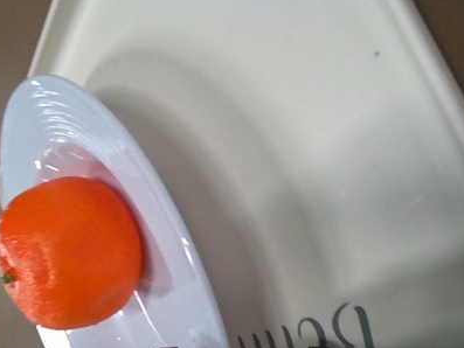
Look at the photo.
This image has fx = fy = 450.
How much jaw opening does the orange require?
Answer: 6.5 cm
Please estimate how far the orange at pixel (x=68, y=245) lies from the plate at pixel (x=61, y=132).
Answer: 5.3 cm
